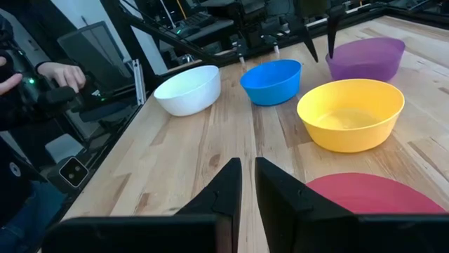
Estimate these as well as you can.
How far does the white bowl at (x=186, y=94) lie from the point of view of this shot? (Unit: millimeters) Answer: Depth: 470 mm.
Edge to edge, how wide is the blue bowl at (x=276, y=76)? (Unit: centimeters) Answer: The blue bowl at (x=276, y=76): about 10 cm.
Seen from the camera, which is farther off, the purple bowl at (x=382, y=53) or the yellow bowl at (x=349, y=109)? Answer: The purple bowl is more distant.
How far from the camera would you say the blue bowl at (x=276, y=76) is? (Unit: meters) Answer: It's about 0.48 m away.
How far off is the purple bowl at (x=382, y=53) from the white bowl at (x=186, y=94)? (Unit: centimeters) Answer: approx 38 cm
